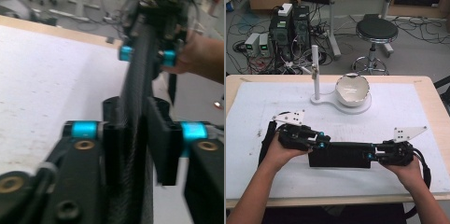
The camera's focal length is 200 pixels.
Compared with the pouch at (135,116), is the point at (84,16) closer to the camera?
Options: No | Yes

No

I'm wondering how far the pouch at (135,116) is from the point at (199,43).
Options: 26.2 cm | 51.1 cm | 100.0 cm | 13.4 cm

26.2 cm

what is the distance from camera to the point at (114,23) minus the distance to the point at (93,100)
Options: 506.1 cm | 2406.4 cm | 232.1 cm | 1103.5 cm

232.1 cm

is the point at (199,43) more distant from the lens than the point at (204,111)
Options: No | Yes

No

How much distance lies between the point at (66,59) and the point at (204,111), point to point?
Options: 137.3 cm | 76.5 cm | 42.6 cm | 23.8 cm

137.3 cm

If you measured straight from the point at (114,23) to the point at (84,16) with a ruler, what would you get?
Options: 26.0 cm | 39.1 cm

39.1 cm

